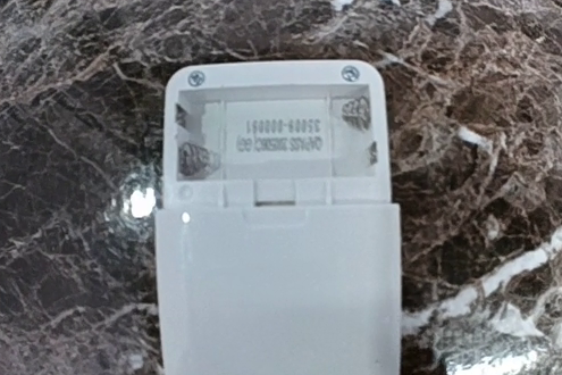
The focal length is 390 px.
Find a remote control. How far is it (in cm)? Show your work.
Pixel: (278, 301)
Endpoints: (157, 265), (400, 265)
Apparent size = 400 − 157 = 243 px
Physical size ≈ 5.3 cm
Depth = focal length × physical size ÷ apparent size = 390 × 5.3 ÷ 243 = 8.5 cm
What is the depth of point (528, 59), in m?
0.103
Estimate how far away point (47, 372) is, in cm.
9.5
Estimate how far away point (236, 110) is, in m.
0.092
